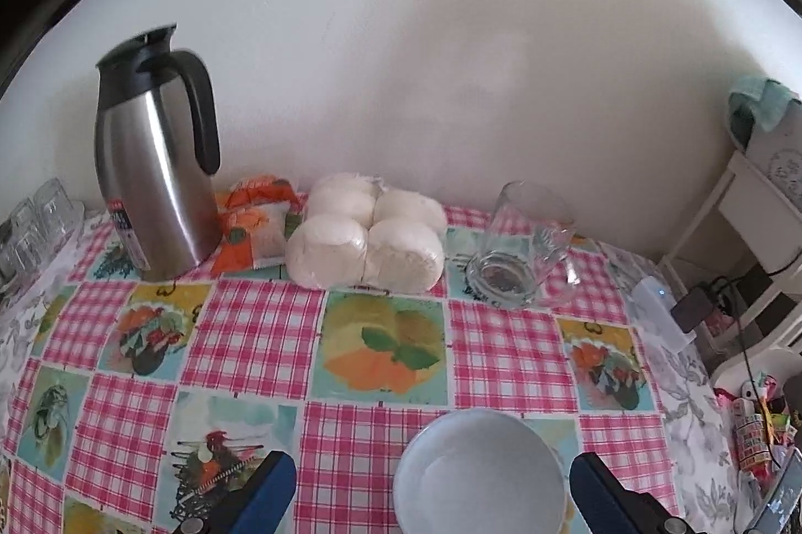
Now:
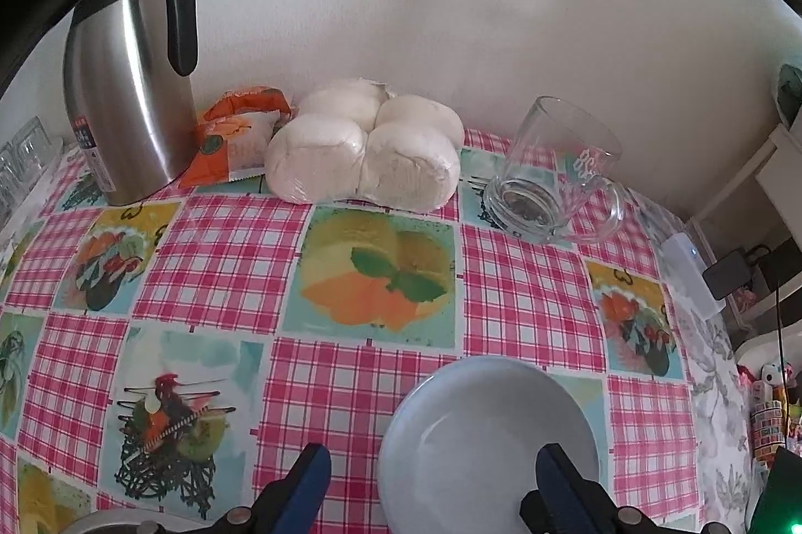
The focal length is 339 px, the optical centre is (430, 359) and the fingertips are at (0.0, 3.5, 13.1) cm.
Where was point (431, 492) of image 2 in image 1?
[435, 516]
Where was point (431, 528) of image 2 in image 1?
out of view
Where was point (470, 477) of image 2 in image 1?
[466, 503]
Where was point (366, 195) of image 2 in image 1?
[369, 282]
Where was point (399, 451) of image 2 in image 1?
[406, 485]
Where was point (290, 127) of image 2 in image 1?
[305, 228]
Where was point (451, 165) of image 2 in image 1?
[436, 255]
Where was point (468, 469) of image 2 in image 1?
[464, 497]
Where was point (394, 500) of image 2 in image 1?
[405, 523]
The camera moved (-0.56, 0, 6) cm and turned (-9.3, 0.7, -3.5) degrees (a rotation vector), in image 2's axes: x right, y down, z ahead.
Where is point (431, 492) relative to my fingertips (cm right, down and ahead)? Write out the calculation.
In image 1: (435, 516)
Lens distortion: too large to triangulate
Depth ≈ 15.9 cm
Right of the camera ≈ 0.1 cm
Down from the camera ≈ 6.6 cm
From the fingertips = (right, down, depth) - fingertips = (0.1, 6.6, 15.9) - (0.0, 3.5, 13.1) = (0.1, 3.1, 2.8) cm
Would closing now pinch that exact spot? no
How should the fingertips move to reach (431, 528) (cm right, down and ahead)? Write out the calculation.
In image 1: out of view, so can't triangulate
Depth ≈ 14.6 cm
Right of the camera ≈ 0.1 cm
Down from the camera ≈ 8.0 cm
From the fingertips = (right, down, depth) - fingertips = (0.1, 8.0, 14.6) - (0.0, 3.5, 13.1) = (0.1, 4.5, 1.5) cm
Would closing now pinch that exact spot? no
